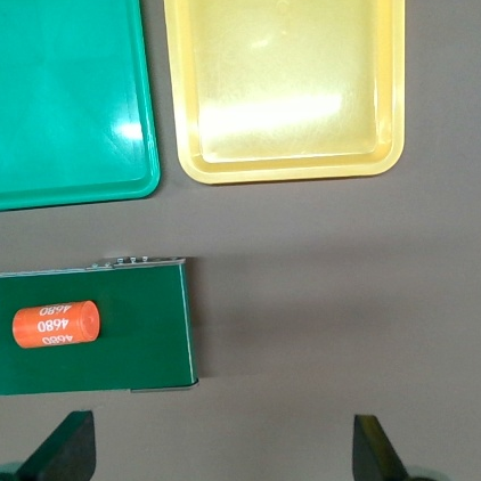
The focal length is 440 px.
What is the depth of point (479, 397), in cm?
60.0
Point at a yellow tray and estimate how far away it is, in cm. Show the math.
Location: (288, 75)
Endpoints: (172, 86), (402, 86)
Apparent size = 402 − 172 = 230 px
Actual size ≈ 26.6 cm
Distance from the camera = focal length × actual size / apparent size = 440 × 26.6 / 230 = 50.9 cm
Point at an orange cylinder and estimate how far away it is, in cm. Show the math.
Location: (70, 323)
Endpoints: (12, 329), (99, 320)
Apparent size = √((99 − 12)² + (329 − 320)²) = 87 px
Actual size ≈ 9.7 cm
Distance from the camera = focal length × actual size / apparent size = 440 × 9.7 / 87 = 49.1 cm
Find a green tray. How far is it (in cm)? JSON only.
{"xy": [40, 72], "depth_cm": 53.2}
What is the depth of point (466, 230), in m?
0.556
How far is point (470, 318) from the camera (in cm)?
57.9
